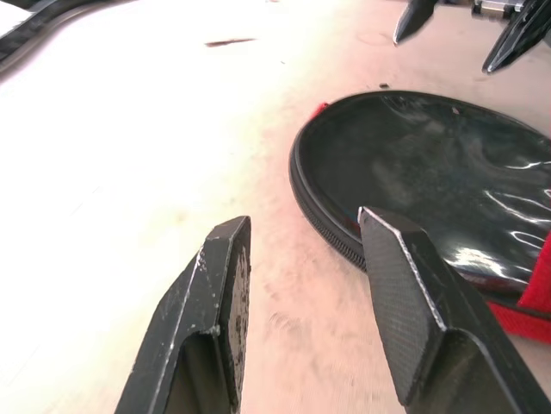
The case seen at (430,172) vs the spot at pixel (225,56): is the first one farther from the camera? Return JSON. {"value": false}
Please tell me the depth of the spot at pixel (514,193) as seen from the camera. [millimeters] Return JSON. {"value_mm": 202}
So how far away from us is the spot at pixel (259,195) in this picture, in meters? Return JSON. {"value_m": 0.185}
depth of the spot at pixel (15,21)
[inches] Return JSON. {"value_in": 13.4}
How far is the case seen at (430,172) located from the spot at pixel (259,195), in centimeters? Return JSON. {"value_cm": 11.1}
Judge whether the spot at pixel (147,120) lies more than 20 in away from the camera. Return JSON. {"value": false}
